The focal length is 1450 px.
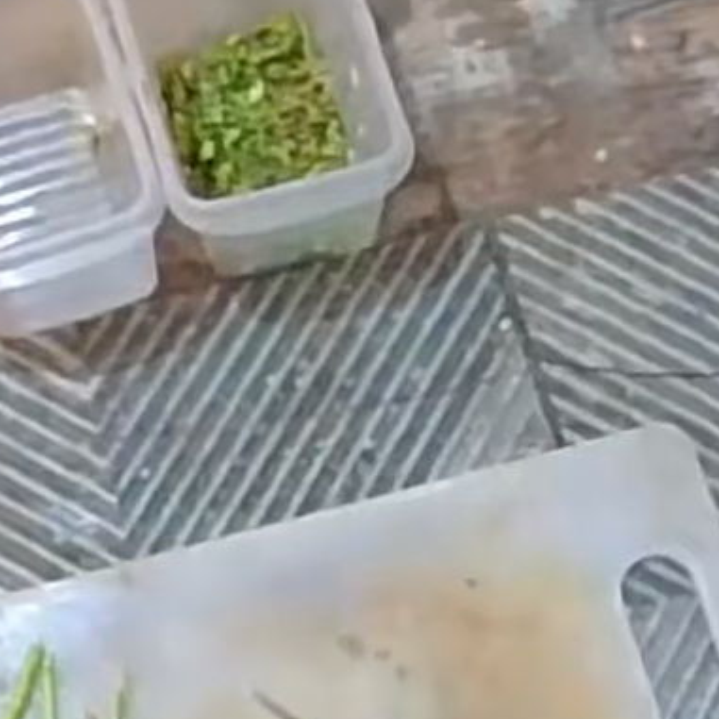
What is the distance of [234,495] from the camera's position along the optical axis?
652 millimetres

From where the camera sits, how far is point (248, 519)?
648 mm

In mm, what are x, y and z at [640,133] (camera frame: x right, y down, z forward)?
(139, -111, 726)

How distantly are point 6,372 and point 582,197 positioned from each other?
0.284m

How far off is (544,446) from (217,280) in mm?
173

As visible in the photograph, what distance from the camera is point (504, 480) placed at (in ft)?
2.137

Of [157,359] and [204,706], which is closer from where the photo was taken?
[204,706]

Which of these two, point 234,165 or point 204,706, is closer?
point 204,706

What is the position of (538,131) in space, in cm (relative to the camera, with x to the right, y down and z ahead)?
(8.9, -11.2, 73.1)

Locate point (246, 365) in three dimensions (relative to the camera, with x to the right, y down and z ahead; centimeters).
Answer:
(-5.2, 0.3, 67.6)

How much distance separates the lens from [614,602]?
2.069 feet

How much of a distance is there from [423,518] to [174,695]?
13.3cm

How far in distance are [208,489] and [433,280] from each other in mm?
146

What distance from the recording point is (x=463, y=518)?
2.113 ft

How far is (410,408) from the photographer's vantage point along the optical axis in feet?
2.198

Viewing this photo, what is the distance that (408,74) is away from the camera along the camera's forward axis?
74.2 centimetres

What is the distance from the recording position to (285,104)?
2.369 feet

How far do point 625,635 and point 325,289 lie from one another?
0.212 meters

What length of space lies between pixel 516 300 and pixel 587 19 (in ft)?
0.543

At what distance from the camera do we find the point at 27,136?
0.727 metres
